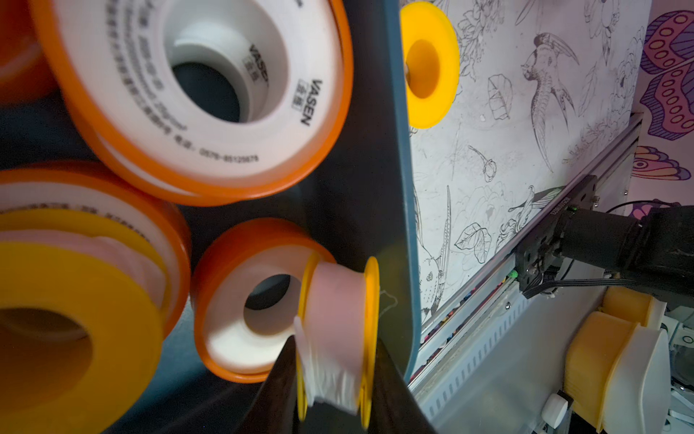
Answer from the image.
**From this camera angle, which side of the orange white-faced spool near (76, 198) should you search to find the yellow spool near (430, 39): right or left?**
Right.

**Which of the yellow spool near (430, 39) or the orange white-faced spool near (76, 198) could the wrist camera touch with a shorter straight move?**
The orange white-faced spool.

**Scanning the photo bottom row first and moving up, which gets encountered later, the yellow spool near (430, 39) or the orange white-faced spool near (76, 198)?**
The yellow spool.

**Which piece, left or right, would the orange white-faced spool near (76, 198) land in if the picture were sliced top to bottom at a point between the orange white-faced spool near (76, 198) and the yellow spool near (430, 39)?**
Left.

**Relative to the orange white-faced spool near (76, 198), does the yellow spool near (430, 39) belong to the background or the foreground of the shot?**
The background.

